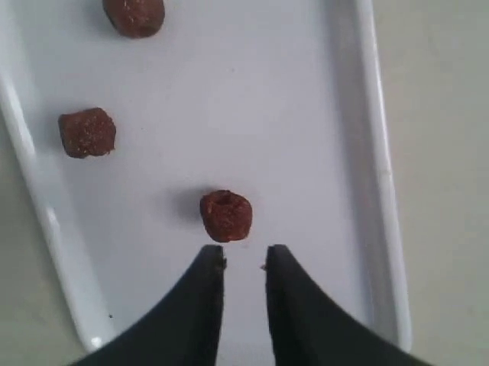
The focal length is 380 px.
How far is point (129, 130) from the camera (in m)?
0.200
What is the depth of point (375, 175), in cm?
17.4
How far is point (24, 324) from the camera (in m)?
0.257
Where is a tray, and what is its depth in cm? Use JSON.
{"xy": [306, 114], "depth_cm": 17.8}
